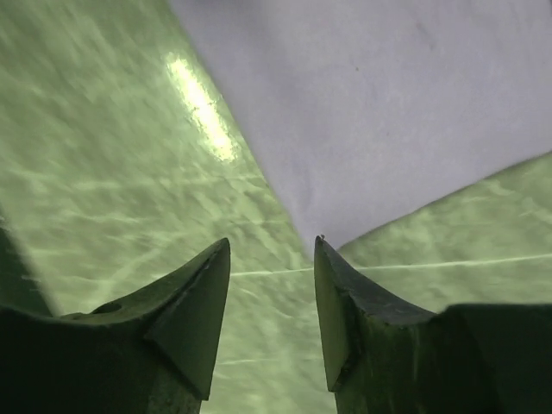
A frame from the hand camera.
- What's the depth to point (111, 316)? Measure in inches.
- 2.6 inches
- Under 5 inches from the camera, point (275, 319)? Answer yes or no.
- no
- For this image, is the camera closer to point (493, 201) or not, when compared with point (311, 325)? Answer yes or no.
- yes
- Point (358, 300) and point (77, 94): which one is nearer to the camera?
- point (358, 300)
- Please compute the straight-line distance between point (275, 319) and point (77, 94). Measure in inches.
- 9.5 inches
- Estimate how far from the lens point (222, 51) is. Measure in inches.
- 9.6 inches
